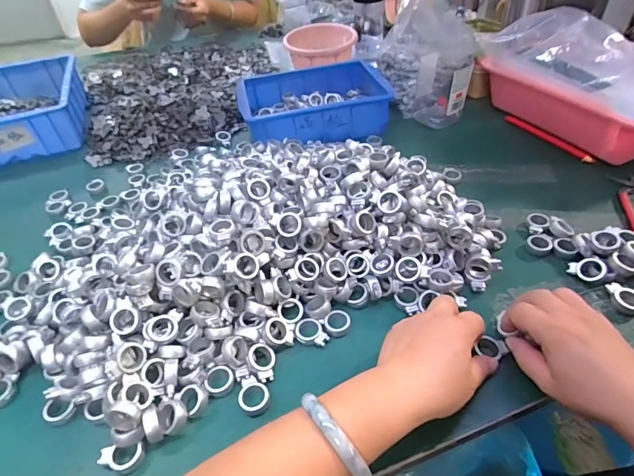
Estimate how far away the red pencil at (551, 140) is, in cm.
60.6
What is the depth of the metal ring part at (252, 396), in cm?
34.4
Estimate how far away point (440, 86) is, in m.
0.628
